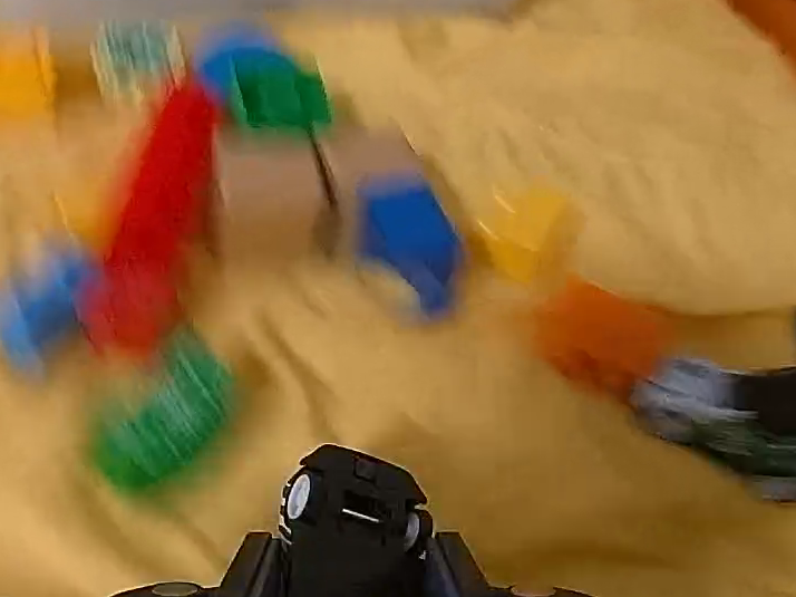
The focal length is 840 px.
how long the blue hollow block at pixel <39, 305> in real life
Answer:
3 centimetres
